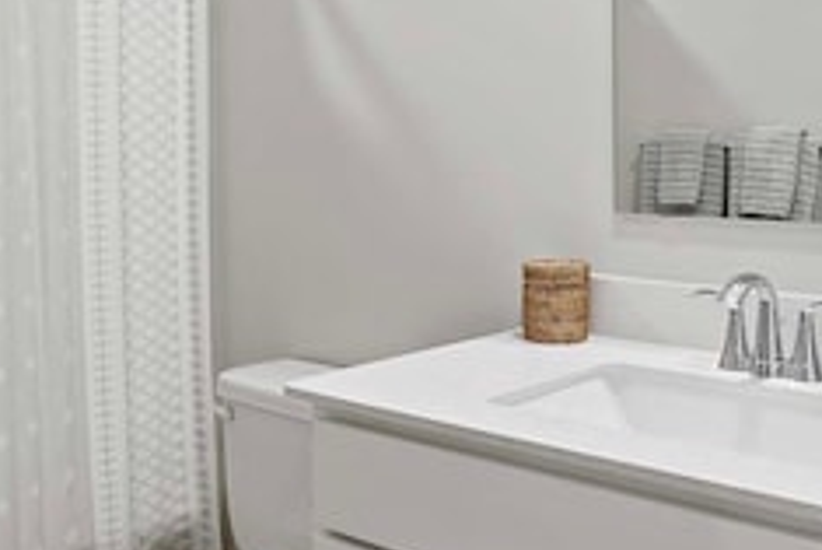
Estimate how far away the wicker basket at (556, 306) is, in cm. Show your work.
Opposite edges: (555, 258), (555, 344)
Physical span ≈ 13.9 cm
Span in the image = 344 − 258 = 86 px
Focal length ≈ 1120 px
Distance = focal length × physical span / span in the image = 1120 × 13.9 / 86 = 181.0 cm
